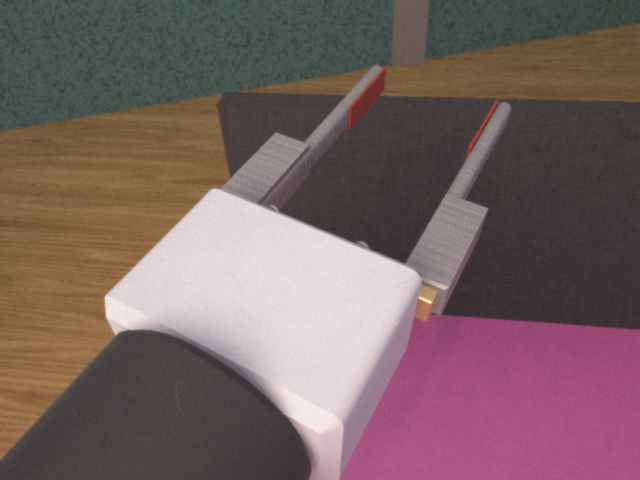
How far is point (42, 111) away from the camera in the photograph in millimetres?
2090

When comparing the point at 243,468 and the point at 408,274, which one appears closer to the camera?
the point at 243,468

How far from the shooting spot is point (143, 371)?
0.432ft

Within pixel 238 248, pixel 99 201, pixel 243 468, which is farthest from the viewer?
pixel 99 201

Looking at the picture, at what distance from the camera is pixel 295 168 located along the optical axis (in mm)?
224

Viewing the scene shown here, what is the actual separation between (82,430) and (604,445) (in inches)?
15.60

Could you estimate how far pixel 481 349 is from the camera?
471 millimetres

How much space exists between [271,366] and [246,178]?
0.302 feet

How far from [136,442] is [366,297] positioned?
0.234 ft

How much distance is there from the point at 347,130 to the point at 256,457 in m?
0.293

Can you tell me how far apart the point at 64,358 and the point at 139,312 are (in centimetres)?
125.7

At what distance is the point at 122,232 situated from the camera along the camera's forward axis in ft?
5.254

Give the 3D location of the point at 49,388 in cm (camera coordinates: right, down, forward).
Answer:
(-59.0, 32.4, 120.5)

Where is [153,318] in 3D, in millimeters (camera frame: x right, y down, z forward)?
(-46, 22, 154)

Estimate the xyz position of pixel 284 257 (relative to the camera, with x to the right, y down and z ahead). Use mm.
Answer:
(-11, 5, 169)

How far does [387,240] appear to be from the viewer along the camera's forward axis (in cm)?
45.3

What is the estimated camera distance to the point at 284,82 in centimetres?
229.2

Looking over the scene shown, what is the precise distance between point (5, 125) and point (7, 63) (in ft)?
0.809

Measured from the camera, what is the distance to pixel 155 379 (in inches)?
5.12

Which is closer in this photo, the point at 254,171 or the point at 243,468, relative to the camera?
the point at 243,468

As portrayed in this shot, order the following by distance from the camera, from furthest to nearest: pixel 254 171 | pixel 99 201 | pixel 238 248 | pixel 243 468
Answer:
pixel 99 201 → pixel 254 171 → pixel 238 248 → pixel 243 468

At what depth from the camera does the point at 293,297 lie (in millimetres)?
159
